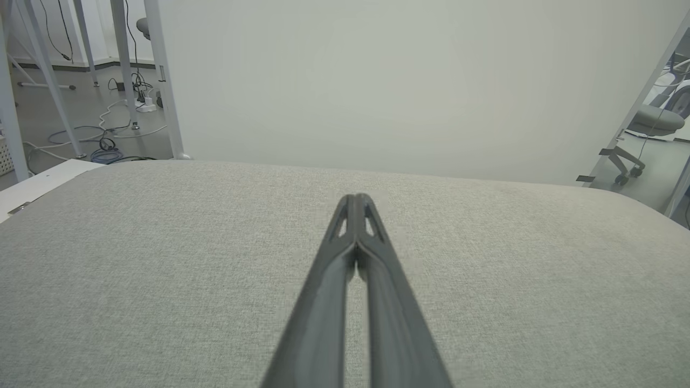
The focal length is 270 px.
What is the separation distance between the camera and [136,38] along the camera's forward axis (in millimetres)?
2147

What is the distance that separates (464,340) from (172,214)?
1.064 feet

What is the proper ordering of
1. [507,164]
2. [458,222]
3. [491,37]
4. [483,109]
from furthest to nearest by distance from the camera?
[507,164] > [483,109] > [491,37] > [458,222]

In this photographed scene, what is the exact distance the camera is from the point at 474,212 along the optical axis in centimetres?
37.4

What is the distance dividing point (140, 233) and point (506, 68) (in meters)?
0.752

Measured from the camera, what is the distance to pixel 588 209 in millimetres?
438

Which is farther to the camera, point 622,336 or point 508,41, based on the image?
point 508,41

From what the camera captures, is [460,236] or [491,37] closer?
[460,236]

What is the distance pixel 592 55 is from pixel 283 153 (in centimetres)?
78.7

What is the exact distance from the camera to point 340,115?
0.646 metres

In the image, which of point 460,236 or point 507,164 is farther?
point 507,164

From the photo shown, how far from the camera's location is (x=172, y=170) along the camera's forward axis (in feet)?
1.291

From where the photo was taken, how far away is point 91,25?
2137mm

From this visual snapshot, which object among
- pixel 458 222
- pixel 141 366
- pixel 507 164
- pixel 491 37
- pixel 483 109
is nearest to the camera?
pixel 141 366

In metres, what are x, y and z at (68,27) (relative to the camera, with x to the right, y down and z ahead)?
(-2.114, -1.210, 1.875)

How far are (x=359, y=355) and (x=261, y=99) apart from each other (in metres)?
0.574

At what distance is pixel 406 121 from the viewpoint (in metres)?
0.662

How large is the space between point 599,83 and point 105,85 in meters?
2.807

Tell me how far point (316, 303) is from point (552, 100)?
2.719 feet

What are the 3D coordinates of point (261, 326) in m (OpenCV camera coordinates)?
(-0.065, 0.111, 0.203)

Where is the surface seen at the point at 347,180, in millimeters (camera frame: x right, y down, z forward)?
(5, -7, 419)

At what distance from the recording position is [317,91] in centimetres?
61.2

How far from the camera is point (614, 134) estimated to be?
70.7 cm
